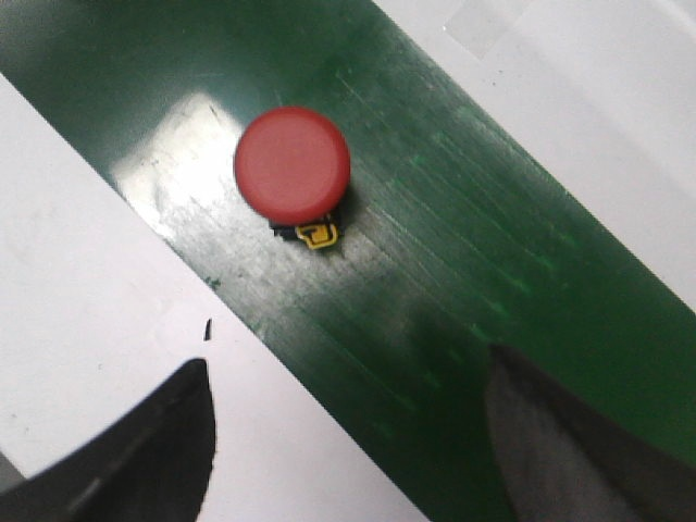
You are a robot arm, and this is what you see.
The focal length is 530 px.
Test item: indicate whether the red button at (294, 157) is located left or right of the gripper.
Left
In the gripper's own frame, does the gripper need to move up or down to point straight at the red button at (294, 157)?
Up
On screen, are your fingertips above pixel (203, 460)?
Yes
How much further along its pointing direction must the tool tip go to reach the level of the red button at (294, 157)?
63 millimetres
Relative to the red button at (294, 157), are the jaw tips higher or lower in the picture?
Lower
